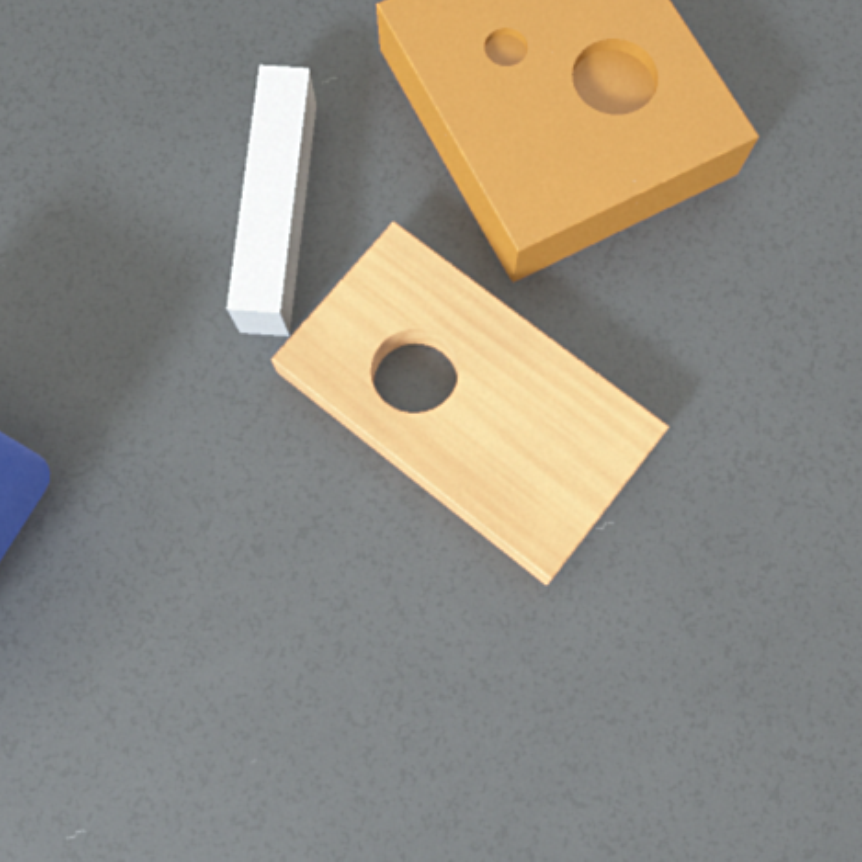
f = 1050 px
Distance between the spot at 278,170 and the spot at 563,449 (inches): 5.0
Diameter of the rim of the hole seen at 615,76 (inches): 1.1
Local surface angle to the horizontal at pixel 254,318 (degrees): 89
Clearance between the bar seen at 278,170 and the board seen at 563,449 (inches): 0.2
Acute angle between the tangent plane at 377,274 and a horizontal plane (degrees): 0
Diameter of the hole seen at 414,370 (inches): 1.1
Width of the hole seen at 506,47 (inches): 0.6
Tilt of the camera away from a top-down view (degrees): 14
